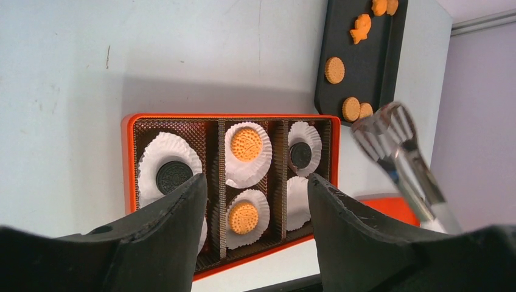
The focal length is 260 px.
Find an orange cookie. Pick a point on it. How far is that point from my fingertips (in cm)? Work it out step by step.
Where the fingertips would meet: pixel (256, 178), depth ≈ 14.9 cm
Orange cookie: pixel (242, 220), depth ≈ 39.1 cm
Forward = object depth − fingertip depth = 39.1 − 14.9 = 24.2 cm
Right of the fingertips ≈ -2.4 cm
Down from the fingertips ≈ 9.2 cm
Total distance = √(forward² + right² + down²) = √(24.2² + (-2.4)² + 9.2²) = 26.0 cm
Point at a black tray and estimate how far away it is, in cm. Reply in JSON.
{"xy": [370, 58], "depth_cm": 55.9}
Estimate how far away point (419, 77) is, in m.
0.690
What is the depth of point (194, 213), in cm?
11.7
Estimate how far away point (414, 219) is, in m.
0.733
